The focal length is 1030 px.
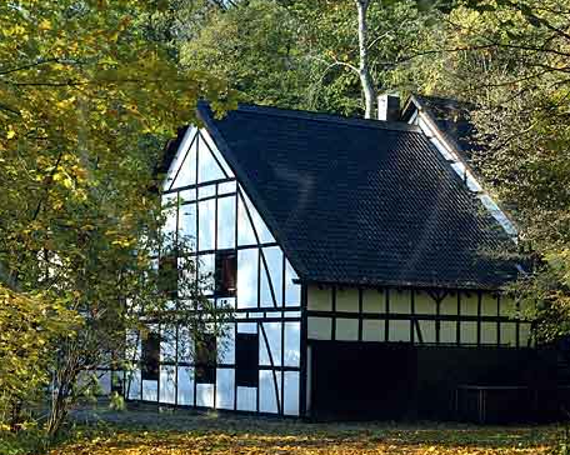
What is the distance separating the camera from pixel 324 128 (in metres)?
27.2

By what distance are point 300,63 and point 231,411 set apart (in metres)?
19.4

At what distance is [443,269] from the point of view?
2392 cm

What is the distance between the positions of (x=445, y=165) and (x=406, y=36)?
10685 mm

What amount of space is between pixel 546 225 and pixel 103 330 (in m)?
7.58

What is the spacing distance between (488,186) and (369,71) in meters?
17.3

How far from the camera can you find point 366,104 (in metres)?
35.1

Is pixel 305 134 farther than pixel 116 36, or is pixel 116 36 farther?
pixel 305 134

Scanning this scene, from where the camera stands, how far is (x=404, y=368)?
23.6 m

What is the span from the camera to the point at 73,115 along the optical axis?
31.2 ft

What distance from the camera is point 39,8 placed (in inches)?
441

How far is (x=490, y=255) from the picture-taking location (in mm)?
22659

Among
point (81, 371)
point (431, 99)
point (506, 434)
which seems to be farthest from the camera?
point (431, 99)

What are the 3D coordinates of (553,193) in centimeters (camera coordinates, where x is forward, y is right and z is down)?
(1694, 424, -58)

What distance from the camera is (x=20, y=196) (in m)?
13.2

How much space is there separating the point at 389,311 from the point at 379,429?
3474 mm

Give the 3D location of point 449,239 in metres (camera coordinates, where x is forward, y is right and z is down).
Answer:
(25.14, 3.87, 0.24)

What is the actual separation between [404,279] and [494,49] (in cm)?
1777

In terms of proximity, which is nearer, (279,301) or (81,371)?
(81,371)

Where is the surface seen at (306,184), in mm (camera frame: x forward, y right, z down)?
(24822, 510, -1047)

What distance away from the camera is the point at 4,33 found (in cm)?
1084

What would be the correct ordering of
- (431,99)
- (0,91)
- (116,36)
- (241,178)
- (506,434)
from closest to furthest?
(0,91) → (116,36) → (506,434) → (241,178) → (431,99)

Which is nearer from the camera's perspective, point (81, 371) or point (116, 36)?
point (116, 36)
